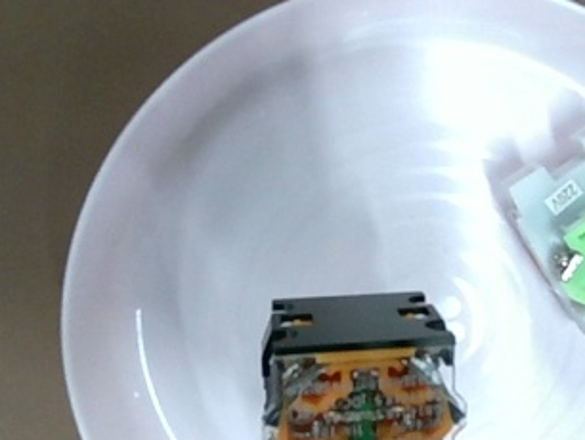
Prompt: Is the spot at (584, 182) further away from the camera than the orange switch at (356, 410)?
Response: Yes

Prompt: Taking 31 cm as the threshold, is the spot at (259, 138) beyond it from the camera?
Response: No

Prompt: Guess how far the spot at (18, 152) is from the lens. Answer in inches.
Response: About 7.9 in

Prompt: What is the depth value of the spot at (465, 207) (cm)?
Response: About 19.5 cm

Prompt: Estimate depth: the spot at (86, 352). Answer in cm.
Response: About 19.8 cm

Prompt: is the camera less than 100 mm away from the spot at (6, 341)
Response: No

